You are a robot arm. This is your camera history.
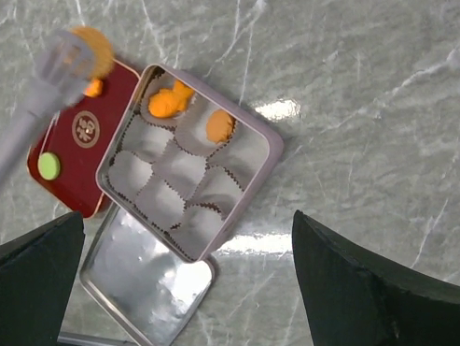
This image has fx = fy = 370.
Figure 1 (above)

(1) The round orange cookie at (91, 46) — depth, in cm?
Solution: Its depth is about 33.4 centimetres.
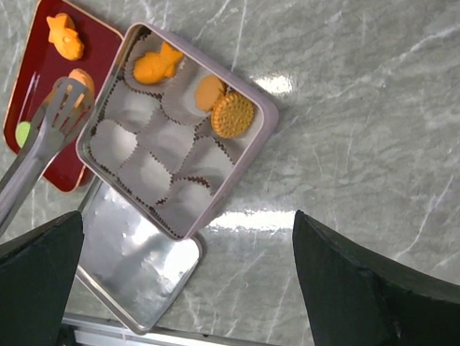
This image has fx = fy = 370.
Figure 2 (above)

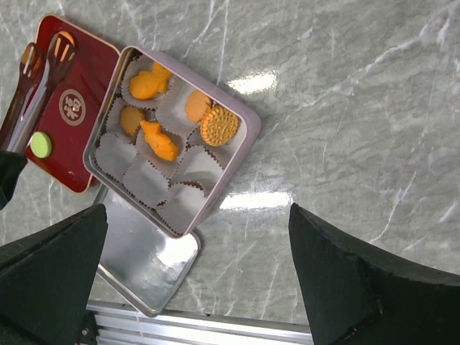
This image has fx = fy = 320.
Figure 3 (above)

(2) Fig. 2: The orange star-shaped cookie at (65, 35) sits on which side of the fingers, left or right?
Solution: The orange star-shaped cookie at (65, 35)? left.
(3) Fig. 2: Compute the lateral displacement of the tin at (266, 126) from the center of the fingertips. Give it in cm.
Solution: About 7.0 centimetres to the right.
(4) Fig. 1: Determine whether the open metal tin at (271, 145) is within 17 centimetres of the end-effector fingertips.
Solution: No.
